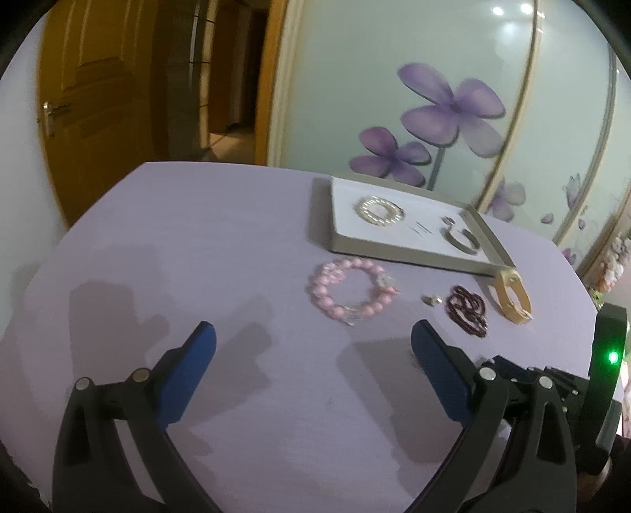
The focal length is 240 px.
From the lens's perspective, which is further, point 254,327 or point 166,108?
point 166,108

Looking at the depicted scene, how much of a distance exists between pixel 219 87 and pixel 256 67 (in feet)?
2.408

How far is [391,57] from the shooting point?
48.9cm

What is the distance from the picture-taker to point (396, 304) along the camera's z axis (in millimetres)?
235

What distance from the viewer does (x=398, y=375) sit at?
0.178m

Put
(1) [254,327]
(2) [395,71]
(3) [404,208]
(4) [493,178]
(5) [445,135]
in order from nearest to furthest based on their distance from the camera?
(1) [254,327] < (3) [404,208] < (2) [395,71] < (5) [445,135] < (4) [493,178]

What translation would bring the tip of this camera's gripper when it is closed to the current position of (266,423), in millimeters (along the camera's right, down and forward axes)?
(-33, 80, 7)

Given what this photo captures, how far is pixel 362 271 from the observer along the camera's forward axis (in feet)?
0.855

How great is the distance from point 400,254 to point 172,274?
25.1 centimetres

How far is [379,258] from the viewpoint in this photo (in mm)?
278

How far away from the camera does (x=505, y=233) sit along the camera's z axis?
1.399ft

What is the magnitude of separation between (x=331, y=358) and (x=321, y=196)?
25.8cm

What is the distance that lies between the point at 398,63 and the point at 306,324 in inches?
28.78

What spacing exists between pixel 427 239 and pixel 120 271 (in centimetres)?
40.5

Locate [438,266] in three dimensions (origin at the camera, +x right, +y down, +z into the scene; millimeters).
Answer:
(159, 12, 282)

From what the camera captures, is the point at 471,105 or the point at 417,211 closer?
the point at 417,211

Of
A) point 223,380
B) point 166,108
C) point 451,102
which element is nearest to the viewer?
point 223,380

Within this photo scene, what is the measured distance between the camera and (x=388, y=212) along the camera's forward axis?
0.367 meters

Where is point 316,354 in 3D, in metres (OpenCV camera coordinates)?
(0.001, 0.078, 0.184)

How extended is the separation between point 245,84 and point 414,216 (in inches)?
136.74

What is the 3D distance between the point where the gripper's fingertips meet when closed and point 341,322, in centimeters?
8.6

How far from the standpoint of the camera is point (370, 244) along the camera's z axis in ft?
0.866

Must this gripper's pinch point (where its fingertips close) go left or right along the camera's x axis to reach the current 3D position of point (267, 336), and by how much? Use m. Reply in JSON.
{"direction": "left", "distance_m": 0.038}

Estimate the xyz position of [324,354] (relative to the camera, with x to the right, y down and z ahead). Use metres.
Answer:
(0.008, 0.079, 0.185)

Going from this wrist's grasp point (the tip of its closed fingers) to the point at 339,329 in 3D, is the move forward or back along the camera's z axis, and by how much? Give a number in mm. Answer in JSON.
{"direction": "forward", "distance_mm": 75}

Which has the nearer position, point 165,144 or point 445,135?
point 445,135

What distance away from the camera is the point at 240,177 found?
0.382m
